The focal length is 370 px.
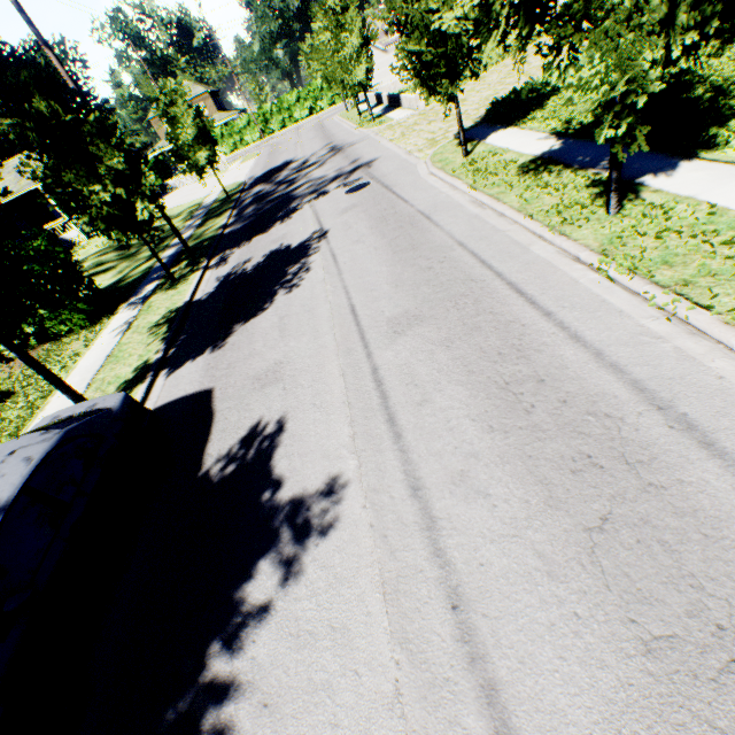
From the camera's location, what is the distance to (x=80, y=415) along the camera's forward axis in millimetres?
5402

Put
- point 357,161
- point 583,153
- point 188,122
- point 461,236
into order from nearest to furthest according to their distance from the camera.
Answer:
point 461,236, point 583,153, point 357,161, point 188,122

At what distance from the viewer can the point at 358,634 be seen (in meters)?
3.28

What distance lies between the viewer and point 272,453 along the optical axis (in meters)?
5.34

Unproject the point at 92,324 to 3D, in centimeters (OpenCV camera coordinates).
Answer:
(-1007, -158, 1346)

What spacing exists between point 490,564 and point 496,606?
1.09 ft

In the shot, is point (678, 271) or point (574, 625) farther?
point (678, 271)

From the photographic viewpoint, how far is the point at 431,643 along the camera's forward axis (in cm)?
305

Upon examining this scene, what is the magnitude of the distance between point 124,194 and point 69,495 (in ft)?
32.8

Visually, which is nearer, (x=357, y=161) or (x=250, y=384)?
(x=250, y=384)

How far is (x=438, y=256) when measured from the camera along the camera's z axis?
7.99 metres

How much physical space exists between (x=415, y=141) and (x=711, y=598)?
60.9ft

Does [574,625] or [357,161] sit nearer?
[574,625]

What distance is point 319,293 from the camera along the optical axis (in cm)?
870

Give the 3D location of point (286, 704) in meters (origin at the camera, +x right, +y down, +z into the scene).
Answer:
(-0.68, 2.83, 3.09)

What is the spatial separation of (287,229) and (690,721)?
1453 cm

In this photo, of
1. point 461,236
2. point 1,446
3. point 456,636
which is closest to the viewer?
point 456,636

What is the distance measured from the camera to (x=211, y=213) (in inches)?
851

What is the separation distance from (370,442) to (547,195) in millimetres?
6915

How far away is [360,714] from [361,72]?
29.2 metres

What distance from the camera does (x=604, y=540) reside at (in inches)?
124

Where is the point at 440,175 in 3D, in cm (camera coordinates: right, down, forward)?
(233, -616, 1177)

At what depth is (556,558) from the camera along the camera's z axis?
3176 mm
